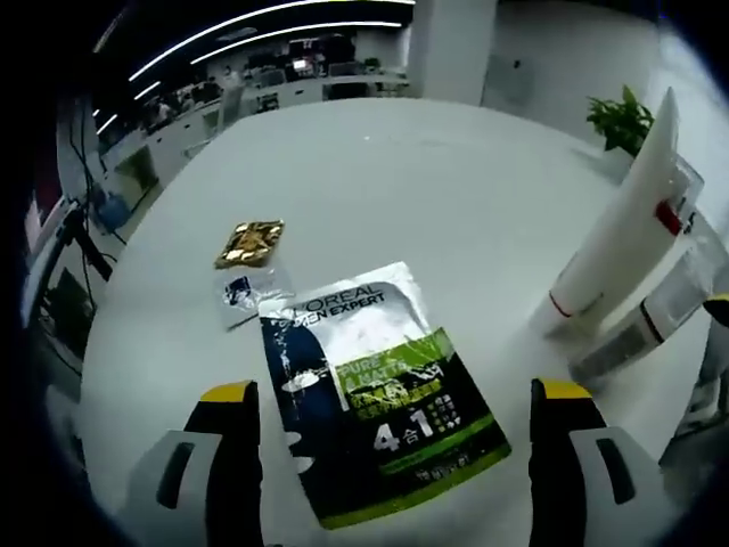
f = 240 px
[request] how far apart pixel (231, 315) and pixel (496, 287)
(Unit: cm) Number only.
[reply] 21.2
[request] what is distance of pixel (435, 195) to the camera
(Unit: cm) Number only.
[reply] 26.5
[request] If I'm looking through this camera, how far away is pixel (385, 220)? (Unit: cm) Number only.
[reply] 23.0
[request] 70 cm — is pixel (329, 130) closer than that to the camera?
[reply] yes
